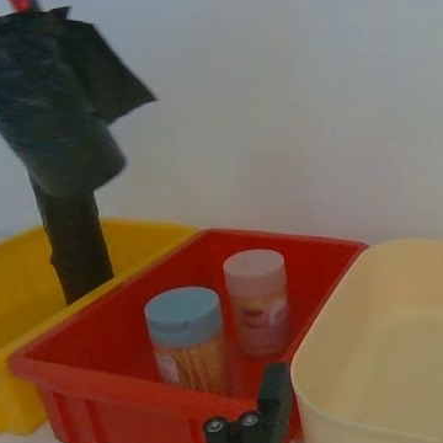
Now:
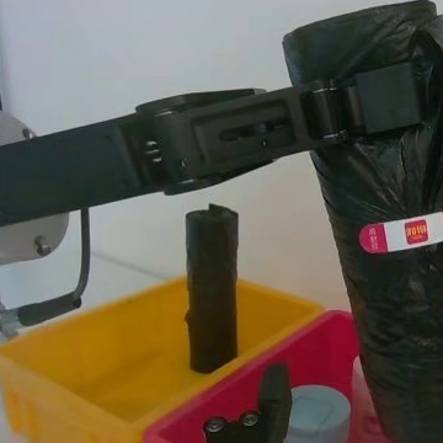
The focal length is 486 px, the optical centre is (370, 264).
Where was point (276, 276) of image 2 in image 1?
[146, 209]
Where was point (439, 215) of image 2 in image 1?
moved
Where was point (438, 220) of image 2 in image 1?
moved
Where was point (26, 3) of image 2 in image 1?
out of view
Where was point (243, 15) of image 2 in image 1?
out of view
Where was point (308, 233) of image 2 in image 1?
[168, 158]
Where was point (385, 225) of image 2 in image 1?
moved
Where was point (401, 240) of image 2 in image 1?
moved
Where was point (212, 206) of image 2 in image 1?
hidden
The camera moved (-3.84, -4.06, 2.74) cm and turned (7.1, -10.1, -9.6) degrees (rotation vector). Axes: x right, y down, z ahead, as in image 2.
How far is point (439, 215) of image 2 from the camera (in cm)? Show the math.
Same point in image 1: it moved, so can't triangulate
Depth by eye ≈ 15.0 cm
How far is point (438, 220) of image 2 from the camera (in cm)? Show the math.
Same point in image 1: it moved, so can't triangulate
Depth by eye ≈ 15.0 cm
